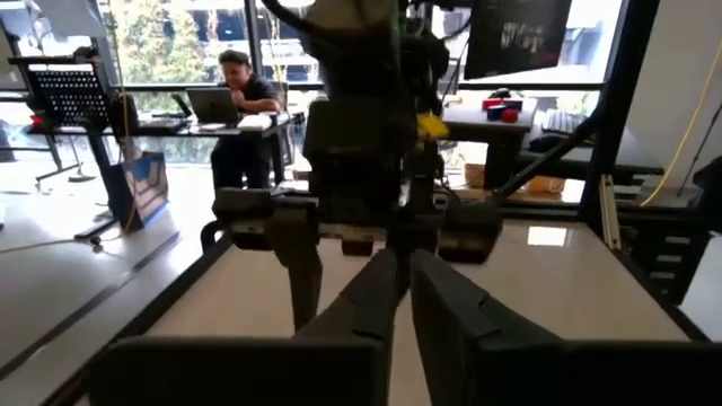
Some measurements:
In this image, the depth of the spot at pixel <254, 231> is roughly 239 mm.
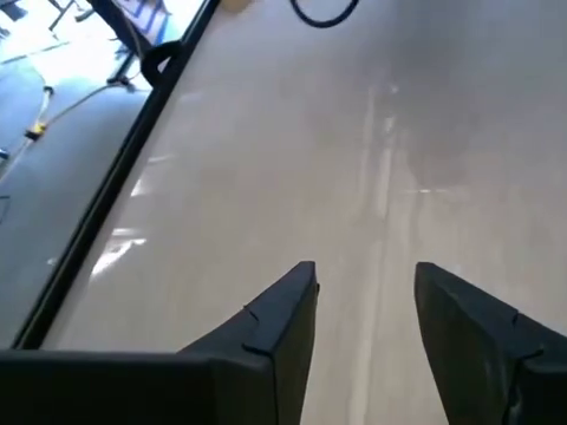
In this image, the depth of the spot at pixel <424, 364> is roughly 253 mm.
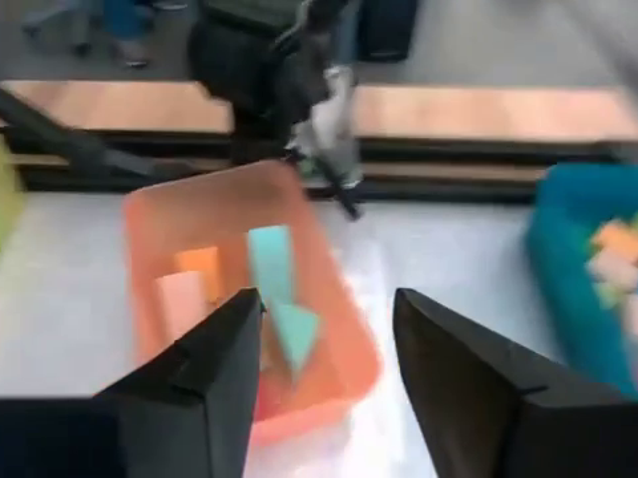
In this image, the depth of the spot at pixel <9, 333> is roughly 281 mm.
